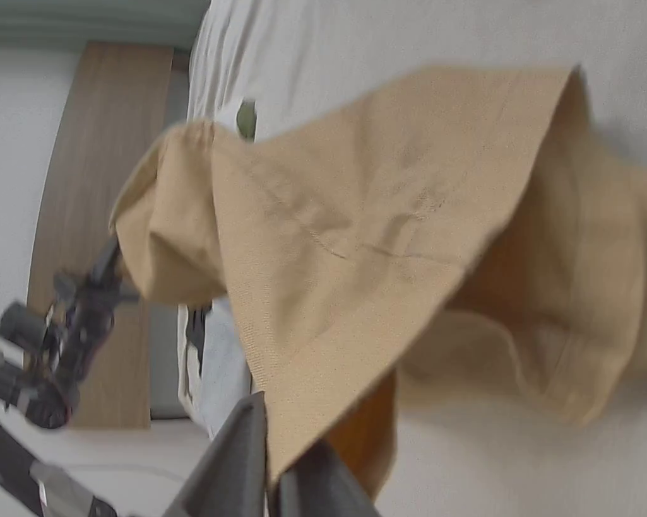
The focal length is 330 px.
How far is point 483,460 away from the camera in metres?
0.166

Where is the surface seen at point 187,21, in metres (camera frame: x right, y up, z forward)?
(-0.525, 0.957, 1.038)

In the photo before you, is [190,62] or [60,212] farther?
[190,62]

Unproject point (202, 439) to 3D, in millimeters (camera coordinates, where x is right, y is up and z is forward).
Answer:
(-351, -567, 897)

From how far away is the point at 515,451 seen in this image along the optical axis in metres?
0.151

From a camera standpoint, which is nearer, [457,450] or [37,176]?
[457,450]

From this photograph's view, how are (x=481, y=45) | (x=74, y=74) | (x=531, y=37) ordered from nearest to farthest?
(x=531, y=37), (x=481, y=45), (x=74, y=74)

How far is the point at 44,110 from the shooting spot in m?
0.890

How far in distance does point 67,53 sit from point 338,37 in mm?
1460

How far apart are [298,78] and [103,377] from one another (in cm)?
94.6

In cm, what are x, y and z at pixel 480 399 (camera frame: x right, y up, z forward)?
(8.9, -7.8, 17.0)

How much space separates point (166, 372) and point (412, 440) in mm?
913

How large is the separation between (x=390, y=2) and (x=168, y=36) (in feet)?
4.310

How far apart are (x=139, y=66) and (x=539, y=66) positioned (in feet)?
4.702

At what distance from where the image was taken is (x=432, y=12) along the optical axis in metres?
0.192

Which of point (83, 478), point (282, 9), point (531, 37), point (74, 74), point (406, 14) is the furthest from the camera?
point (74, 74)

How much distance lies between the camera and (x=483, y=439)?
0.550ft

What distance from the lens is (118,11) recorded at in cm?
87.6

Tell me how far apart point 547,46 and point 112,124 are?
127.3 cm

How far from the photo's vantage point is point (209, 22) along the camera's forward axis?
0.916 metres

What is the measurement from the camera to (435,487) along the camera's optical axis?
189mm

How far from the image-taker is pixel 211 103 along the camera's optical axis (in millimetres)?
744
